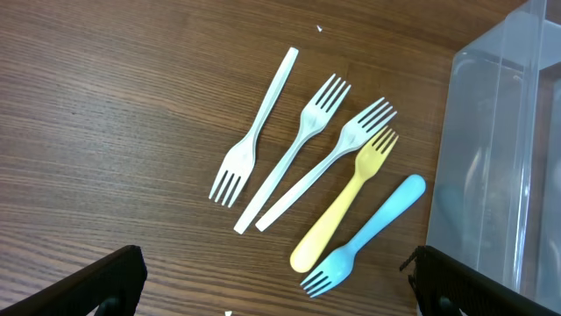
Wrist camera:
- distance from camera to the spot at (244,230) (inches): 10
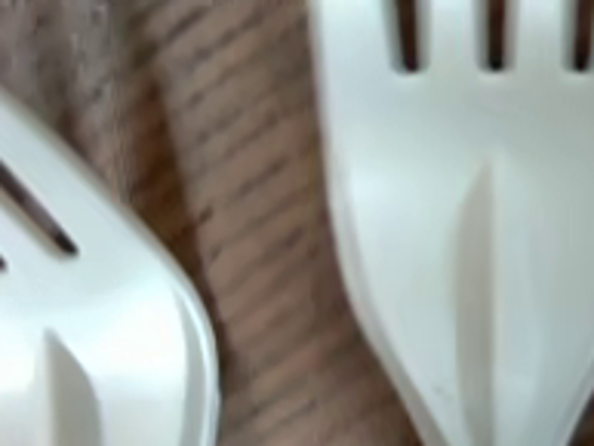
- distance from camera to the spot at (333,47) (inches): 3
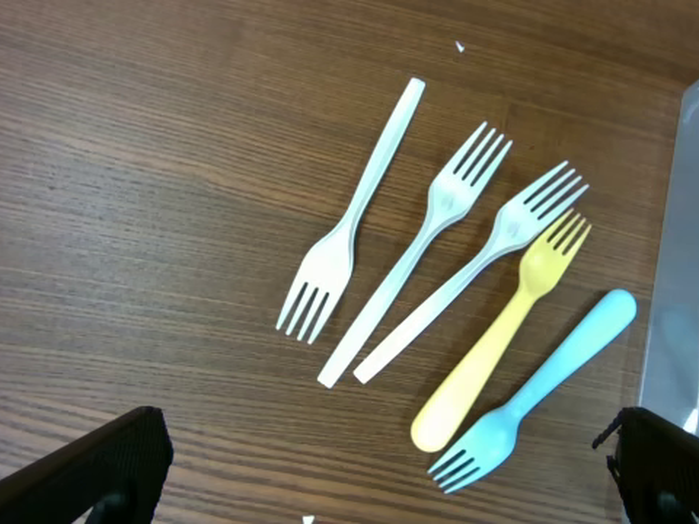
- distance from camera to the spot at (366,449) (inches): 10
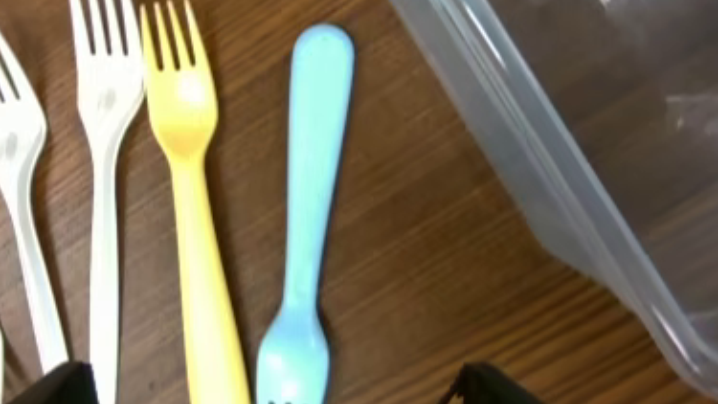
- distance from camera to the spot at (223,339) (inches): 9
